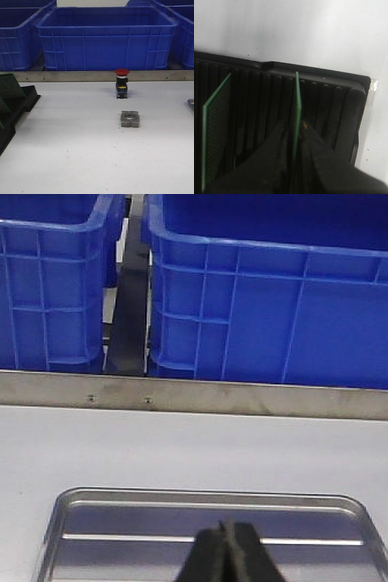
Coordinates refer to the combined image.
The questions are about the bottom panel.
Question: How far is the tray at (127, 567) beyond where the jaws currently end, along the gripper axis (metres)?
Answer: 0.217 metres

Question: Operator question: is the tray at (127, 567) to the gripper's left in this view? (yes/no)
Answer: Yes

